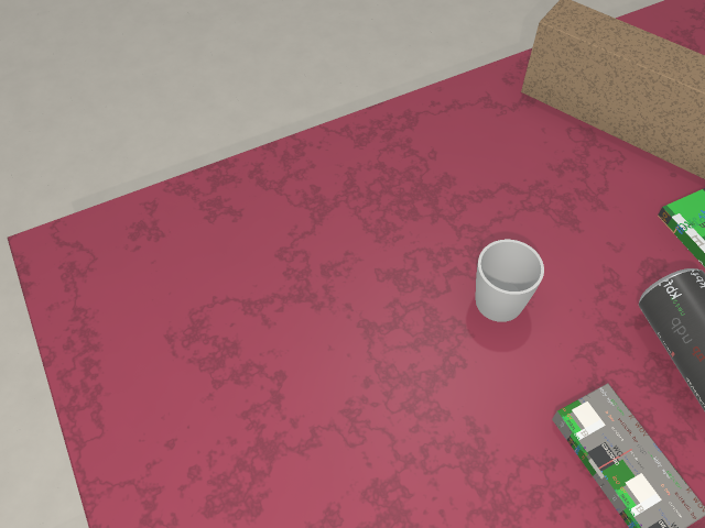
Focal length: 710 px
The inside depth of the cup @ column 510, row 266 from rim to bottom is 59 mm.
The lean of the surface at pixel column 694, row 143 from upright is 0°.
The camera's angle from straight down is 33°.
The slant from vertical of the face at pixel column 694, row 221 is 90°.
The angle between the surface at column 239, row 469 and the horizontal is 0°.
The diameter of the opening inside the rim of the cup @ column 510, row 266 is 55 mm.
